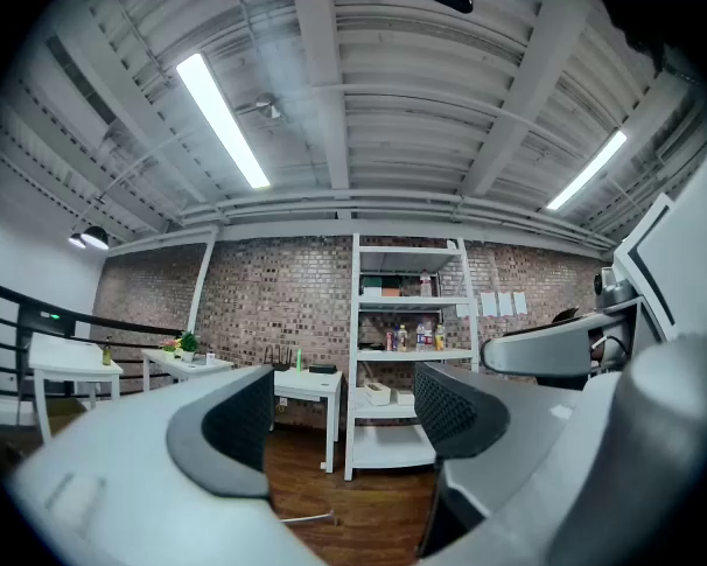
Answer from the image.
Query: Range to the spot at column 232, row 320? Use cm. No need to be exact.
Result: Around 191 cm.
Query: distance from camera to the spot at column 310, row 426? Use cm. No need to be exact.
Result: I'd estimate 154 cm.
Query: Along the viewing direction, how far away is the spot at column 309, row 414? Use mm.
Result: 1577 mm from the camera.
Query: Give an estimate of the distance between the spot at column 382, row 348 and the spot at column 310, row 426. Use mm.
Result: Roughly 1199 mm in a straight line.
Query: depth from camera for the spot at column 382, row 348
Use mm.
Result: I'd say 1418 mm.
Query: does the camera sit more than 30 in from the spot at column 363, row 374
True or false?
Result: True.
